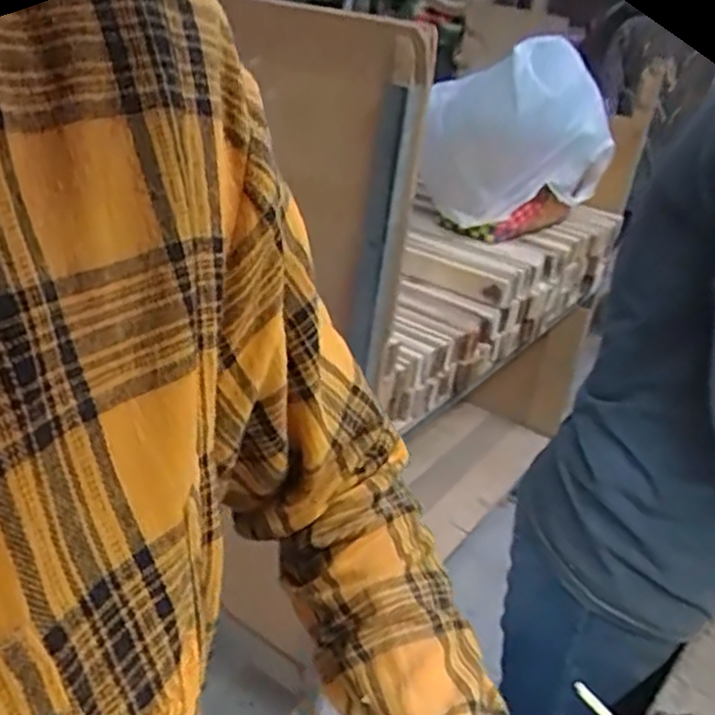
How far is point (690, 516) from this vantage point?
2.154ft

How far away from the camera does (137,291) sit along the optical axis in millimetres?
195

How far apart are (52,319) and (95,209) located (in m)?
0.03

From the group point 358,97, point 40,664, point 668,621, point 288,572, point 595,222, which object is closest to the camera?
point 40,664

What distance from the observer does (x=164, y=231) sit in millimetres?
199

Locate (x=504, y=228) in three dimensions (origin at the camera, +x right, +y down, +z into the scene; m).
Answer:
(0.278, -0.243, 1.386)

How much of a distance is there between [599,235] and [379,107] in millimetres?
900

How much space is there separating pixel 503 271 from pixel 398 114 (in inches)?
19.98

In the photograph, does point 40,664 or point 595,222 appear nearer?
point 40,664

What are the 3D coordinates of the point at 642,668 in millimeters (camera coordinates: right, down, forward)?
(270, 295, 697)

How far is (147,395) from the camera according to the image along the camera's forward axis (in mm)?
193

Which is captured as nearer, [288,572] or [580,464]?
[288,572]

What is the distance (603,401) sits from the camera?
70.7 cm

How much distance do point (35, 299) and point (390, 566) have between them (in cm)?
23.3

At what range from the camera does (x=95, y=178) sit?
0.612ft

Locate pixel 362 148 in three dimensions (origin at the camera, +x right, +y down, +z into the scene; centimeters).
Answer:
(0.6, -23.6, 83.1)

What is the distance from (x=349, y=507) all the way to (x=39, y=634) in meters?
0.21

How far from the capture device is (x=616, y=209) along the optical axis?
159.3 centimetres

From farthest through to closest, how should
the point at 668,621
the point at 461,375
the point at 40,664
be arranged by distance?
the point at 461,375, the point at 668,621, the point at 40,664

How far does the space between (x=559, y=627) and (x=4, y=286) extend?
2.270ft

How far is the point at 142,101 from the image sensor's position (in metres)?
0.20

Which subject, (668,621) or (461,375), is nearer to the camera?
(668,621)

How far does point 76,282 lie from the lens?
0.18 metres
